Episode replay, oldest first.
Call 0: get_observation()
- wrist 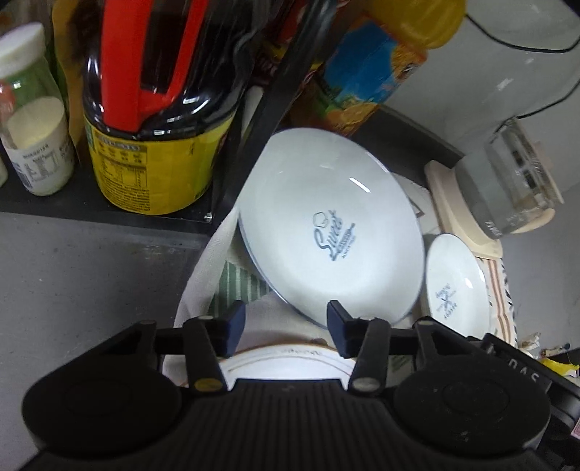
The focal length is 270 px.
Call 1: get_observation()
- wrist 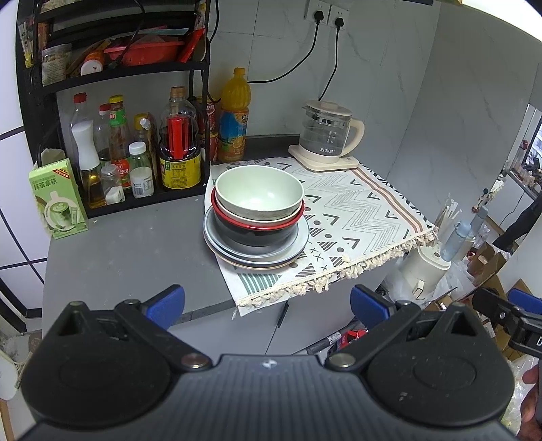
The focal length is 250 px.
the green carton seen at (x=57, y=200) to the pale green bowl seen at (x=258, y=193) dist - 41.1 cm
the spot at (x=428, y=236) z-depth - 63.1 cm
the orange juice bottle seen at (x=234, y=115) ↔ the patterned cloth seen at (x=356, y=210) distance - 40.4 cm
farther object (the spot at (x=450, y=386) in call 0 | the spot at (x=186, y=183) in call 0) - the spot at (x=186, y=183) in call 0
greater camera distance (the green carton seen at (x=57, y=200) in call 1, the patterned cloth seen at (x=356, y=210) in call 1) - the patterned cloth
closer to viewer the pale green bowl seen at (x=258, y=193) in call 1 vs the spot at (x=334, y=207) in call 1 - the pale green bowl seen at (x=258, y=193) in call 1
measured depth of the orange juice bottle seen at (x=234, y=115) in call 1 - 61.2 cm
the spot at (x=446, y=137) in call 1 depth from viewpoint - 94.5 cm
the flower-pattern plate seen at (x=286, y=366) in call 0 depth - 16.9 cm
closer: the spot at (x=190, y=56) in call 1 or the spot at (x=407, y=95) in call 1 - the spot at (x=190, y=56) in call 1
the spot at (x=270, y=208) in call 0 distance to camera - 23.1 cm
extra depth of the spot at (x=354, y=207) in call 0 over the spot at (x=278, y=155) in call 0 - 4.8 cm
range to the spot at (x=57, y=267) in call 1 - 35.7 cm
